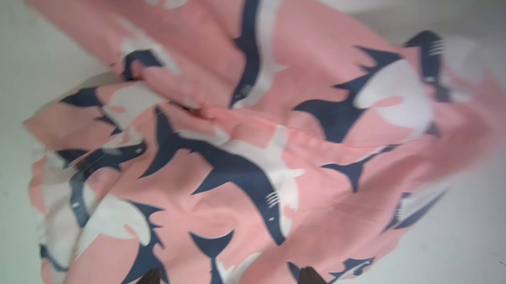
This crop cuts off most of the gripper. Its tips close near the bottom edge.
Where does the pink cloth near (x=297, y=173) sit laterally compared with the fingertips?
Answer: right 5.7 cm
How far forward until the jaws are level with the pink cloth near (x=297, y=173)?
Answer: 9.0 cm
